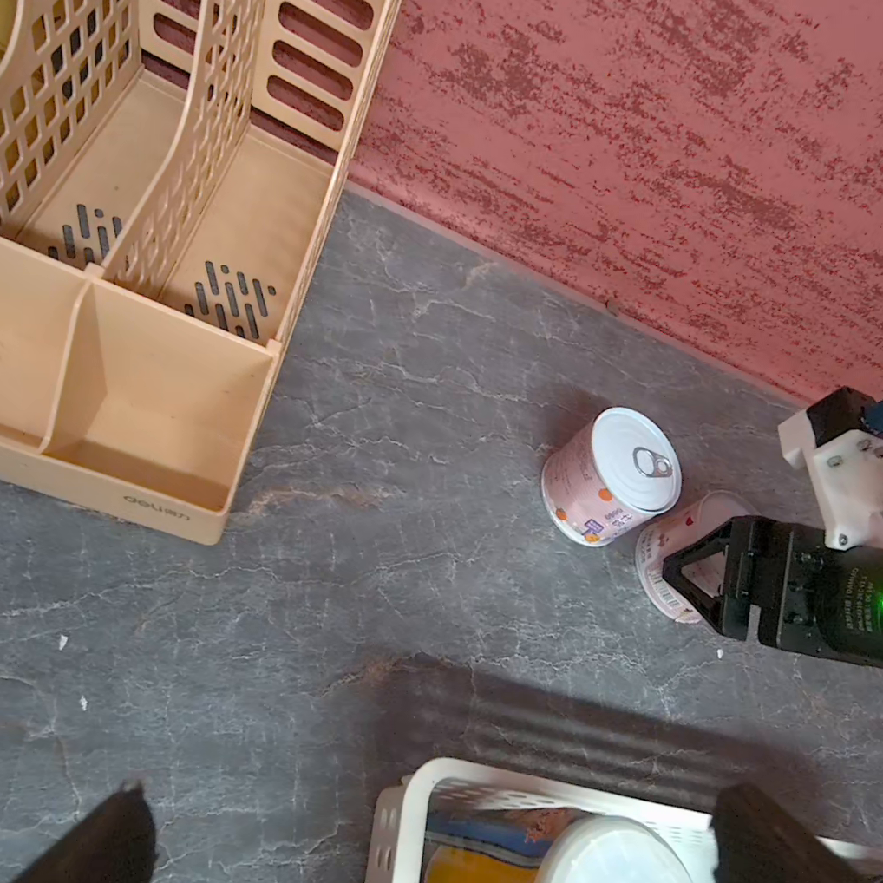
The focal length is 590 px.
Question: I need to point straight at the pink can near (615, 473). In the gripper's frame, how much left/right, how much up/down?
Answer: Right by 12 cm and down by 8 cm.

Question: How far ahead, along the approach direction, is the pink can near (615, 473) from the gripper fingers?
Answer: 29 cm.

